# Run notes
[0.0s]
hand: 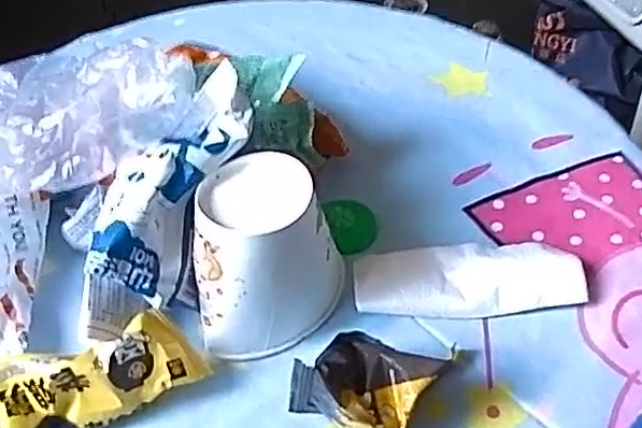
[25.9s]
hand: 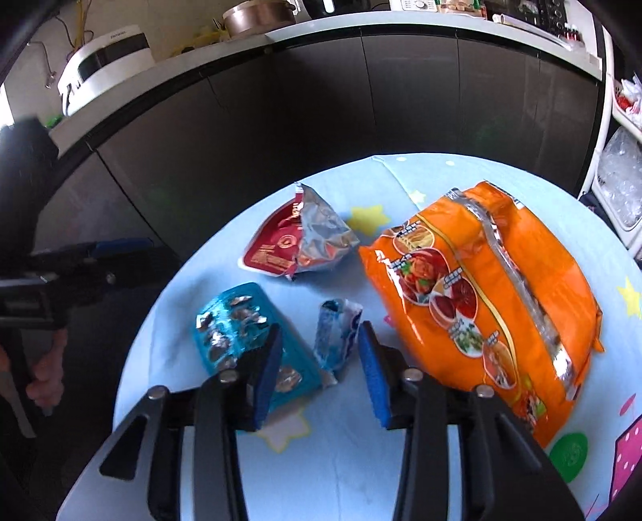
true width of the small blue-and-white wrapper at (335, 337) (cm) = 2.1
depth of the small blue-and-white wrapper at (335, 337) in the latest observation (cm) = 12.0
